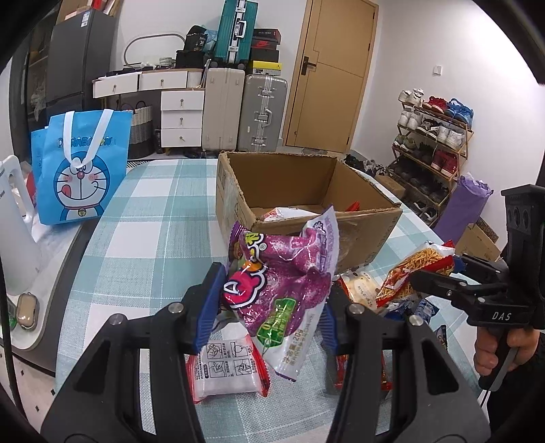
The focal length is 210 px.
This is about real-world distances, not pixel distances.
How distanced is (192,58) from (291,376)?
2.312 m

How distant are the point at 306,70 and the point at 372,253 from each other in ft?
8.954

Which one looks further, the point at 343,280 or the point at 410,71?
the point at 410,71

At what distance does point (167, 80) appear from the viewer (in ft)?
5.173

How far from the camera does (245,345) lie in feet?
0.644

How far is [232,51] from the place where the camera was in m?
1.597

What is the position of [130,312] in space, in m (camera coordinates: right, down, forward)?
(-0.183, 0.134, 0.218)

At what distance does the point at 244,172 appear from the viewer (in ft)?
1.258

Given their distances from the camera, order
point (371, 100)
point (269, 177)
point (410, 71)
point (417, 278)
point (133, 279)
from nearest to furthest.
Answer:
point (417, 278) → point (133, 279) → point (269, 177) → point (410, 71) → point (371, 100)

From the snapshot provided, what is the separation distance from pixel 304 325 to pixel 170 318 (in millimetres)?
62

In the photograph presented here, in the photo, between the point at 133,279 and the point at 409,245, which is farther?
the point at 409,245

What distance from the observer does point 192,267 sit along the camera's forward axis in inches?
12.12

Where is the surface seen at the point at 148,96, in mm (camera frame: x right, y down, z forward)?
(-1392, -1385, 1912)

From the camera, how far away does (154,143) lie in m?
2.112

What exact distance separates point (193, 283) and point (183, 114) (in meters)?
2.071

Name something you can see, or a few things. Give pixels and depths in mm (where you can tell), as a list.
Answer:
- checked tablecloth (146, 218): 383 mm
- cardboard box (307, 191): 454 mm
- purple snack bag (286, 273)
- blue cartoon tote bag (82, 167)

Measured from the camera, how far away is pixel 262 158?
1.245ft

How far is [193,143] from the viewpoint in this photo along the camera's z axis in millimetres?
2083
